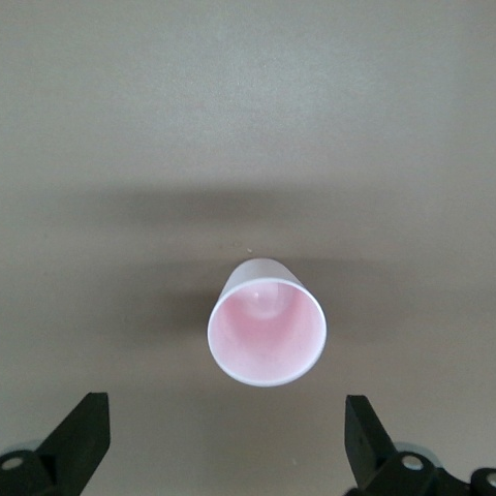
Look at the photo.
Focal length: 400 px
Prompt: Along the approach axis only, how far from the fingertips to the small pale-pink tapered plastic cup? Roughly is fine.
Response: Roughly 17cm

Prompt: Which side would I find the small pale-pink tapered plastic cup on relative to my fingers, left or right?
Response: Right

